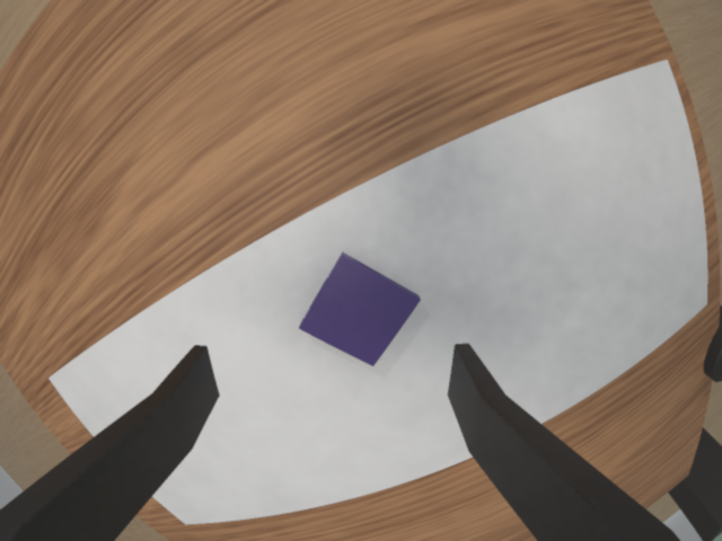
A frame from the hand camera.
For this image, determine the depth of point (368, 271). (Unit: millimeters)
202 millimeters.
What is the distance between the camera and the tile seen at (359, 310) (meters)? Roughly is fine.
0.21 meters.
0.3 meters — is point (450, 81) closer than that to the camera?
Yep.
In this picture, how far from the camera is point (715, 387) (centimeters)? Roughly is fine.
127 centimeters.
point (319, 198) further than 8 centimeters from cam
Yep.
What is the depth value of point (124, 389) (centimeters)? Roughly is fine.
24 centimeters.
